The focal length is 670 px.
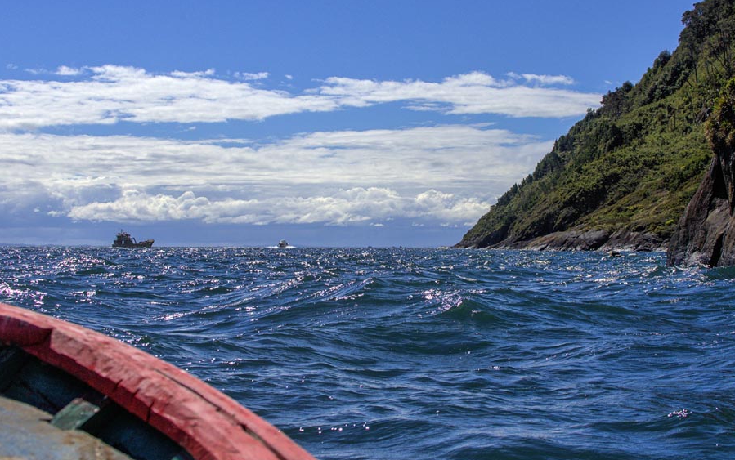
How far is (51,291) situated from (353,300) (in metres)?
8.15

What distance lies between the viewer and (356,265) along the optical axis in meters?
37.5

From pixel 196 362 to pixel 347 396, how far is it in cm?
251

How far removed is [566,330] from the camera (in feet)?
38.7

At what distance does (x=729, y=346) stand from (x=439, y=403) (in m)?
5.25

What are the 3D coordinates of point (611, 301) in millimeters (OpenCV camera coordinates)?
(5742, 1699, 15990)

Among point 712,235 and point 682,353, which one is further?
point 712,235

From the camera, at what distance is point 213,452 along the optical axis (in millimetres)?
2403

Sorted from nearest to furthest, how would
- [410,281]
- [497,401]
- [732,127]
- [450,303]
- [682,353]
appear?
[497,401] → [682,353] → [450,303] → [410,281] → [732,127]

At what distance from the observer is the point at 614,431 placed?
5949mm

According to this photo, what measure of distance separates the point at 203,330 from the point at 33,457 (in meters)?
9.18

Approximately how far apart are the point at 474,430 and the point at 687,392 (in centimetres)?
272

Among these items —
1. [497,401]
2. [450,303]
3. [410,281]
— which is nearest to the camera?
[497,401]

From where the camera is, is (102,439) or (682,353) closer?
(102,439)

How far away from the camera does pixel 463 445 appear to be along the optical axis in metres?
5.61

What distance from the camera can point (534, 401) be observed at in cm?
701

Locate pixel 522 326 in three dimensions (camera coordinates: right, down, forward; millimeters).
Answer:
(2789, 1735, 12144)

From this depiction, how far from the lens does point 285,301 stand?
15.9m

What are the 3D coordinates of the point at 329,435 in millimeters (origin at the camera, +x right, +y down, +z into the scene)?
(-325, 1777, 5783)

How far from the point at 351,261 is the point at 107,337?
44810mm

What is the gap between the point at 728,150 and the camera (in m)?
28.7

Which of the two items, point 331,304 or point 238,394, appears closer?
point 238,394

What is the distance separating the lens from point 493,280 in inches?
952
